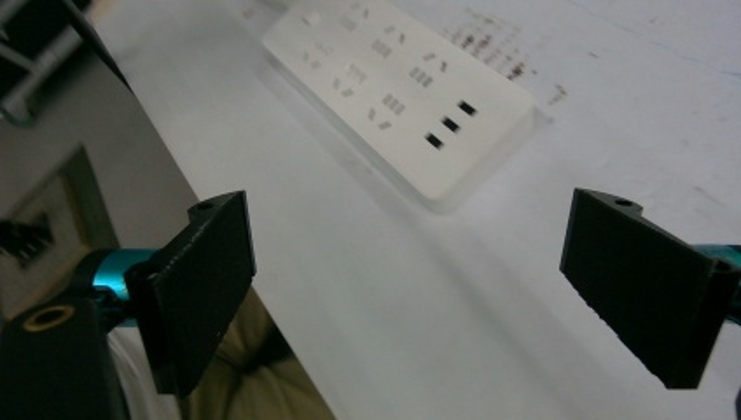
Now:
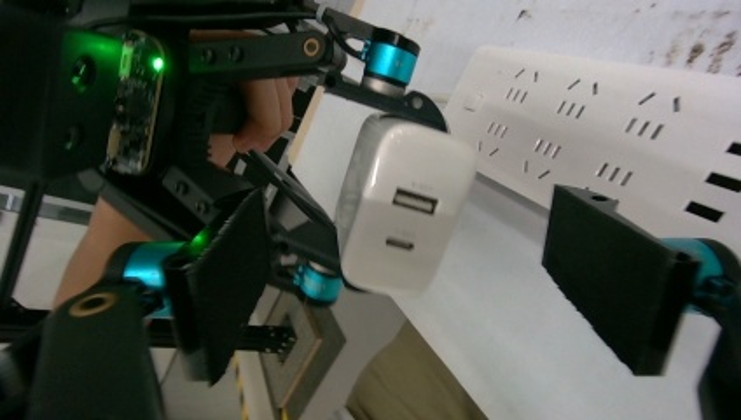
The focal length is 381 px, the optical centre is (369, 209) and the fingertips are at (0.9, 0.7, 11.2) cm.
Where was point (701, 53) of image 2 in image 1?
[471, 43]
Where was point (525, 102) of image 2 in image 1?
[352, 32]
